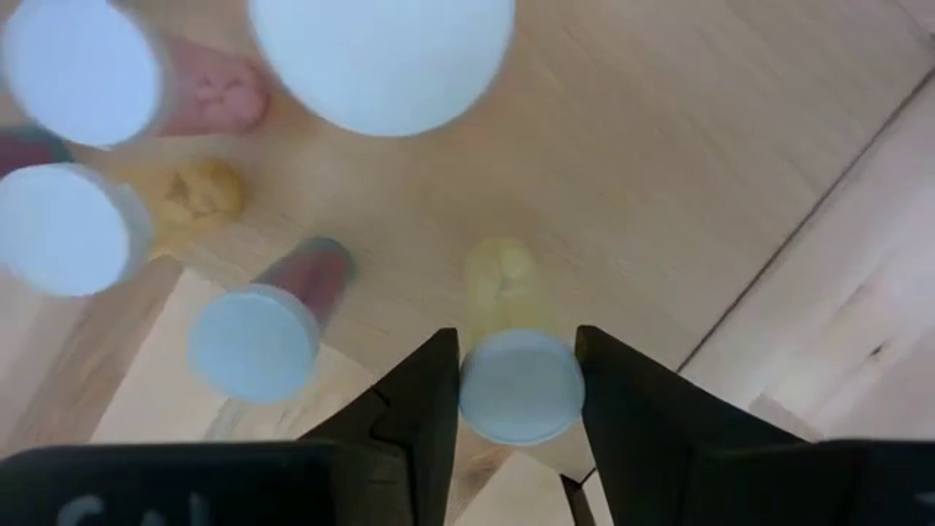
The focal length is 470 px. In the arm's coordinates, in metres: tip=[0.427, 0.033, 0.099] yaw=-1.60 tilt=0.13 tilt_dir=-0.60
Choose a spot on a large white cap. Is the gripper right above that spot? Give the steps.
Large white cap: pixel (254, 330)
Where the gripper would land: (515, 350)
Error right in the image ≈ -0.056 m
Error up in the image ≈ 0.008 m
Image right, in the arm's axes = (cos(yaw), sin(yaw)) = (cos(-1.60), sin(-1.60)) = (-0.029, -1.000)
Image up, in the arm's axes = (-sin(yaw), cos(yaw)) = (1.000, -0.029)
Move = error right · image right + error up · image up = -0.056 · (-0.029, -1.000) + 0.008 · (1.000, -0.029) = (0.010, 0.056) m
Target = tip + move = (0.427, 0.033) + (0.010, 0.056) = (0.437, 0.089) m
Length of the move = √(0.010² + 0.056²) = 0.057 m
Lined up (within 0.02 m)? 0.057 ≥ 0.02, so no
